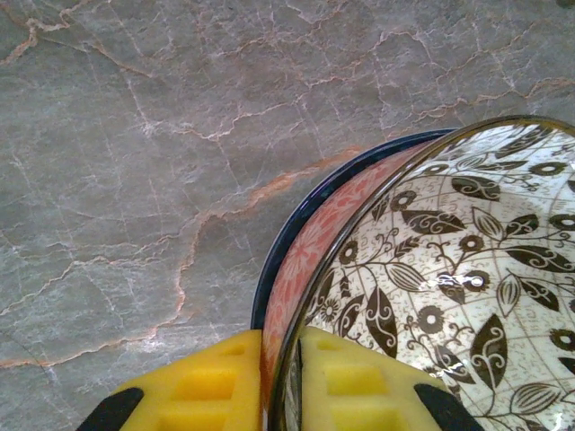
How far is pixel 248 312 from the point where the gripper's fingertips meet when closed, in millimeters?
62

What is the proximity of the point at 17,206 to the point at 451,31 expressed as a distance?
0.192 metres

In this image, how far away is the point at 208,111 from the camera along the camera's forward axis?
14.2 cm

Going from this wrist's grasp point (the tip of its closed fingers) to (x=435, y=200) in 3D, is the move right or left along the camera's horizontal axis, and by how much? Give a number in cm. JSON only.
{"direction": "right", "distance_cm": 4.9}

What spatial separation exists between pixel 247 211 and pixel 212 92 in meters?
0.050

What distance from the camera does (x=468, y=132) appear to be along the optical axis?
73mm

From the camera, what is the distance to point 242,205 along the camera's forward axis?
14.8 cm

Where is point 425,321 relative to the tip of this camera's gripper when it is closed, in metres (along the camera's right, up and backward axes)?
(0.054, -0.006, -0.042)

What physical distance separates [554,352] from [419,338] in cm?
4.4

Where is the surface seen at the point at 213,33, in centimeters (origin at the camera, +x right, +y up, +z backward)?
(-2.8, 7.2, -13.9)

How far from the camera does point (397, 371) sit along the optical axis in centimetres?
6.8

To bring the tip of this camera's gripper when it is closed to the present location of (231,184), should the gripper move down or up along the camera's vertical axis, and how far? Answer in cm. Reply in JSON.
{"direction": "up", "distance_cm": 4.8}

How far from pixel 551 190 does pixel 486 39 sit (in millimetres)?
89

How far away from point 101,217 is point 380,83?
128 millimetres

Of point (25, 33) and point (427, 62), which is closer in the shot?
point (25, 33)

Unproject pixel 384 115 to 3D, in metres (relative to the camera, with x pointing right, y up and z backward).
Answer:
(0.044, 0.043, -0.152)

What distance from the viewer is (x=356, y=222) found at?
69 mm

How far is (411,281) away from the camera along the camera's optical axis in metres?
0.132

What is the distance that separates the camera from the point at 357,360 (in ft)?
0.237

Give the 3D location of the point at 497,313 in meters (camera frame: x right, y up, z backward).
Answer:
(0.080, -0.037, -0.131)

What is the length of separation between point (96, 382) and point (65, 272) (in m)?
0.049

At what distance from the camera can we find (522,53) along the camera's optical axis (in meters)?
0.157

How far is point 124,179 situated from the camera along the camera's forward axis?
0.461 ft
